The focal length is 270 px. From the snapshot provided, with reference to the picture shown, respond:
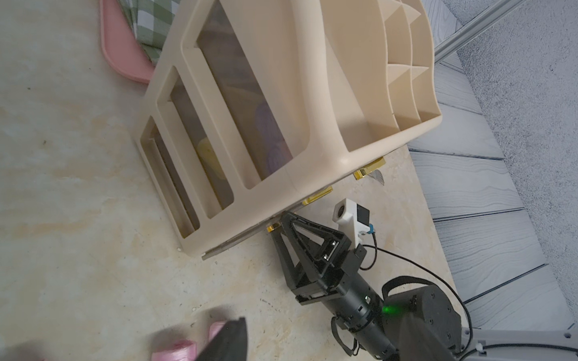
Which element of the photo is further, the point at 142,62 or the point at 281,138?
the point at 142,62

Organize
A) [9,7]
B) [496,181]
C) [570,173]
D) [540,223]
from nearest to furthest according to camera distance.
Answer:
[9,7] < [570,173] < [540,223] < [496,181]

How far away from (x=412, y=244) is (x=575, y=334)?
15.09 inches

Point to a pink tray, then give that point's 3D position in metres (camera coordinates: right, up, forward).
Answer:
(110, 44), at (-0.214, 0.156, 0.350)

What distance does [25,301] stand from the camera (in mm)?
244

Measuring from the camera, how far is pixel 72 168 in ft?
0.955

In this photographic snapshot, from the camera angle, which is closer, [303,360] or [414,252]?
[303,360]

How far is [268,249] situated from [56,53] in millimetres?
322

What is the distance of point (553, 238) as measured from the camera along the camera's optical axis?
57.2cm

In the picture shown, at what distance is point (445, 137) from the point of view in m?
0.745

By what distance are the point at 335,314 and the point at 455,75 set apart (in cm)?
72.5

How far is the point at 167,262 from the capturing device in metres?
0.312

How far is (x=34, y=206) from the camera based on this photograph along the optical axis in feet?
0.874

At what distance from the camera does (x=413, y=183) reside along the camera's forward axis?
724mm

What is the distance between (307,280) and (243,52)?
233 mm

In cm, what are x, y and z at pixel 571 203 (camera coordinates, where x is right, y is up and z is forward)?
(63.4, -4.7, 54.4)

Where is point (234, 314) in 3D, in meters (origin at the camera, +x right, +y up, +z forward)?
(-0.063, -0.149, 0.334)

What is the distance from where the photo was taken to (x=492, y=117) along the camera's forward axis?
662mm
